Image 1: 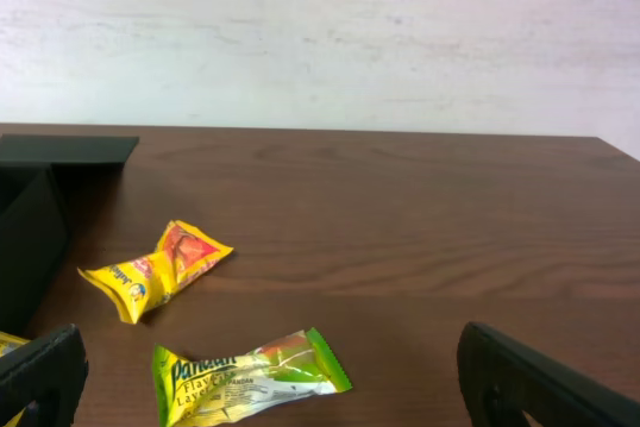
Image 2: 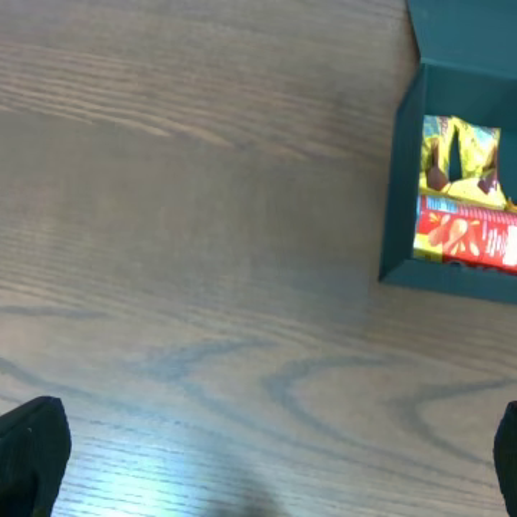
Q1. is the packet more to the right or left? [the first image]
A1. left

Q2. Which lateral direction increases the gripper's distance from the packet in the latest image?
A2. left

